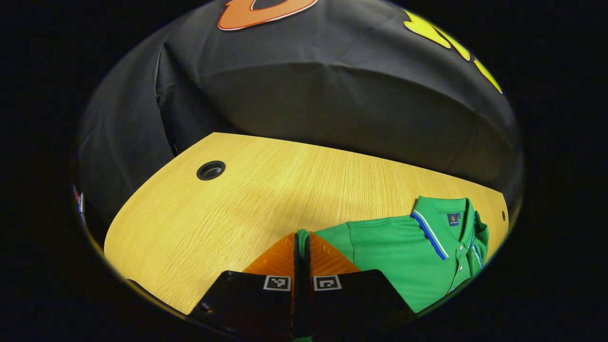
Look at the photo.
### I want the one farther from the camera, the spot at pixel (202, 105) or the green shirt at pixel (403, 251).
The spot at pixel (202, 105) sits farther back.

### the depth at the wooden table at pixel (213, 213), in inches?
Looks like 5.9 in.

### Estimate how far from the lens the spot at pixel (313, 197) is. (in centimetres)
Its depth is about 18.7 cm.

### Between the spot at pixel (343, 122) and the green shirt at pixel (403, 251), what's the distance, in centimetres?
About 25.4 cm, straight-line.

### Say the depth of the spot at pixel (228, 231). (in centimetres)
Around 13.5 cm.

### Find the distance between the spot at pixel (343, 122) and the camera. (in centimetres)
I'd estimate 26.2 cm.

